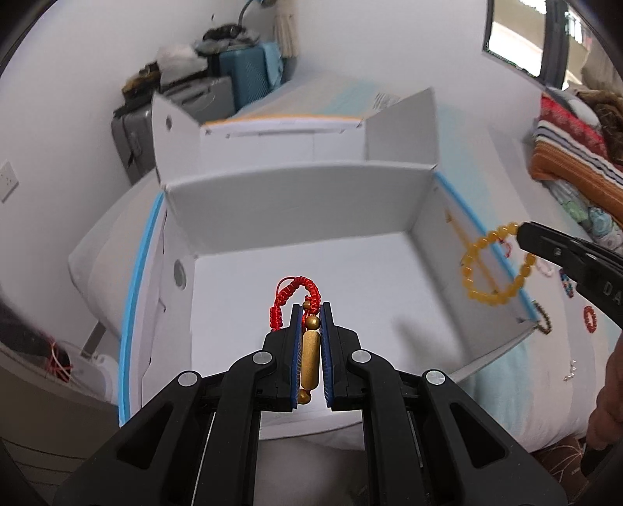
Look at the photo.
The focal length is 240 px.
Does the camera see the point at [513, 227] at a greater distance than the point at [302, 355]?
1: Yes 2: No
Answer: 1: Yes
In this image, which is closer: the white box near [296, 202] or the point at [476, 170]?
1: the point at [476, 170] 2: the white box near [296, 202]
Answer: 2: the white box near [296, 202]
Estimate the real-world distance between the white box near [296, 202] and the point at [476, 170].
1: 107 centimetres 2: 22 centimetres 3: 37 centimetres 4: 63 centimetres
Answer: 4: 63 centimetres
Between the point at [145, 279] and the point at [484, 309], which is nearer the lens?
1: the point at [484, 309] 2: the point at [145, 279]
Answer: 2: the point at [145, 279]
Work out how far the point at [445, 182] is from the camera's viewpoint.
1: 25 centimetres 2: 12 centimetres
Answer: 1: 25 centimetres
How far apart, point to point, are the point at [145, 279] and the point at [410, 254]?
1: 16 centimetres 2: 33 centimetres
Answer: 2: 33 centimetres
